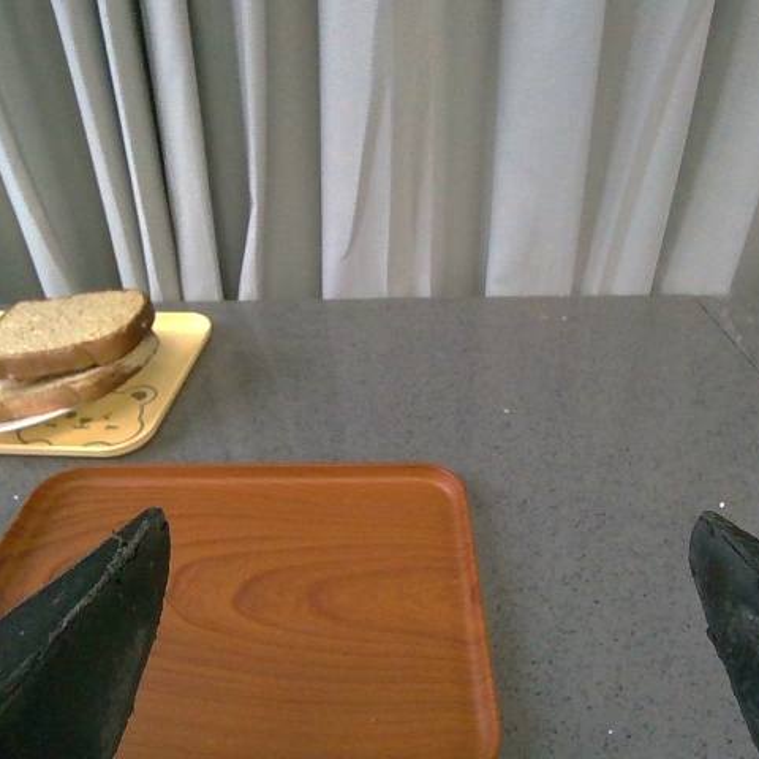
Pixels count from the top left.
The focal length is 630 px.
Question: Distance the end effector must still advance to come level with the brown wood-grain tray at (323, 633)?
Answer: 0.161 m.

Question: Side of the brown wood-grain tray at (323, 633) with respect to the end effector: left or right?
Answer: Left.

Question: by how far is the brown wood-grain tray at (323, 633) above or below the gripper axis in the wrist cam image
Answer: Down by 0.228 m.

